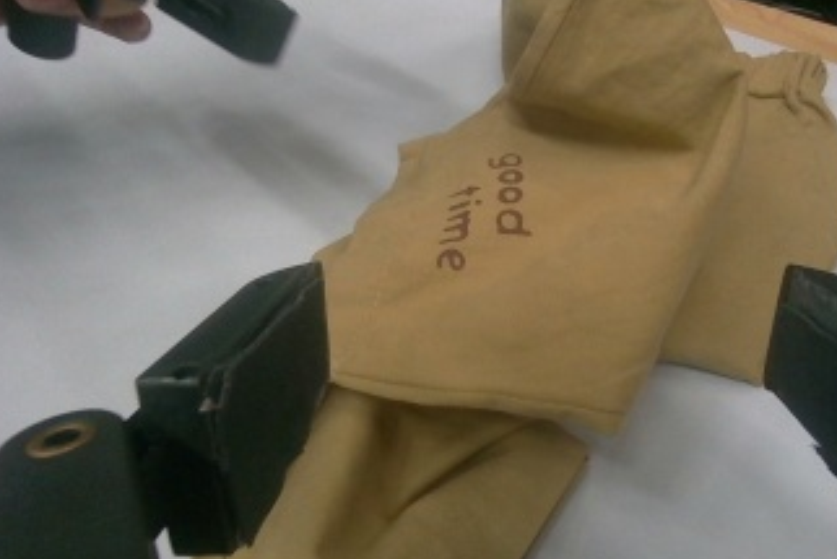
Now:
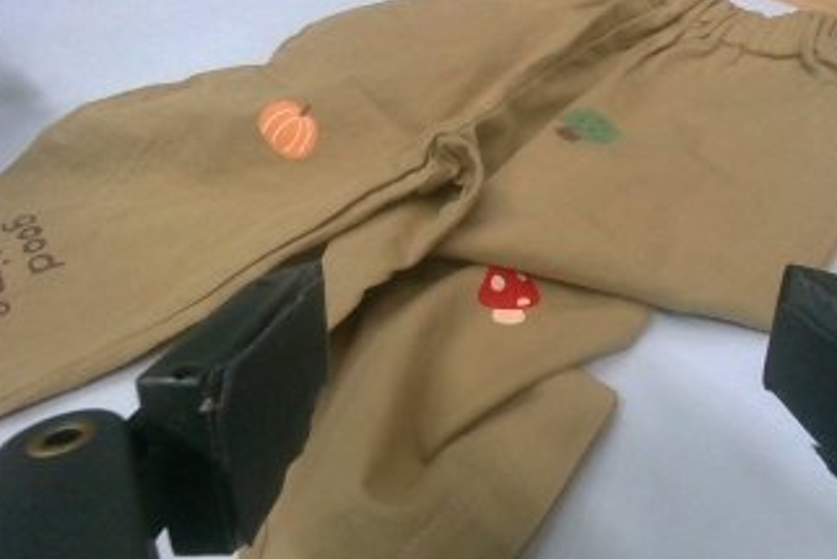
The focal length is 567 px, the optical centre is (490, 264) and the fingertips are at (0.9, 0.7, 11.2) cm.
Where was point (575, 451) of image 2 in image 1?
[543, 508]
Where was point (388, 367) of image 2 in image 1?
[347, 428]
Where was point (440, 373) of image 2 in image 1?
[404, 430]
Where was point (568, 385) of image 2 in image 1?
[536, 438]
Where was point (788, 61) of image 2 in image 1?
[772, 100]
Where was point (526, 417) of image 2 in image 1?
[493, 472]
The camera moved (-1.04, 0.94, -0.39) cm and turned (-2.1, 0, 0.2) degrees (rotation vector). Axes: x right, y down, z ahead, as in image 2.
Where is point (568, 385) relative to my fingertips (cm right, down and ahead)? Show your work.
Match in image 1: (536, 438)
Lens distortion: small
With the camera's turn undone = (536, 438) rotated by (2.1, 0, -0.2) degrees = (536, 415)
Disparity in x = 536 − 568 = -32 px
Pixels from centre = 536 − 490 = 46 px
Depth = (focal length × move right − pixels from centre × move ahead) ÷ disparity = (567 × (-1.04) − 46 × (-0.39)) ÷ (-32) = (-589.68 − (-17.94)) ÷ (-32) = -571.74 ÷ (-32) = 17.9 cm
Right of the camera = (x − centre x) × depth ÷ focal length = (568 − 490) × 17.9 ÷ 567 = 2.5 cm
Down from the camera = (y − centre y) × depth ÷ focal length = (385 − 264) × 17.9 ÷ 567 = 3.8 cm
From the fingertips = (right, down, depth) − fingertips = (2.5, 3.8, 17.9) − (0.9, 0.7, 11.2) = (1.6, 3.1, 6.7) cm
Between the fingers? no
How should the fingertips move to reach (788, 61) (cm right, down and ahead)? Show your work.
Match in image 1: (772, 100)
Lens distortion: small, but the shift is too small to rely on once the turn is undone
Estimated depth ≈ 29.4 cm
Right of the camera ≈ 15.6 cm
Down from the camera ≈ -10.6 cm
From the fingertips = (right, down, depth) − fingertips = (15.6, -10.6, 29.4) − (0.9, 0.7, 11.2) = (14.7, -11.3, 18.2) cm
Between the fingers? no
